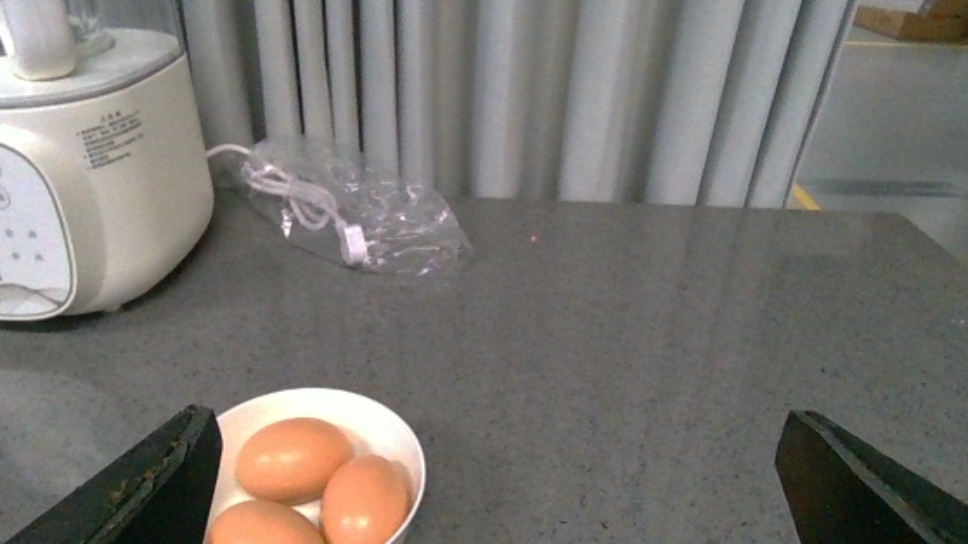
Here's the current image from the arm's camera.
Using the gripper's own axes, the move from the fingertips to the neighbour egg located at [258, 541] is 8.3 cm left, 18.0 cm down and 12.3 cm forward.
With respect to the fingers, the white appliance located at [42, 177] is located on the left.
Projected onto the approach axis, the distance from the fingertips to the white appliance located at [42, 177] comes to 31.4 cm.
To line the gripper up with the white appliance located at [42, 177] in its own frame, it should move 24.6 cm left and 8.9 cm down.
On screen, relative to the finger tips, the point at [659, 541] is lower.
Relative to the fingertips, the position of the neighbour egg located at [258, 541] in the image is lower.
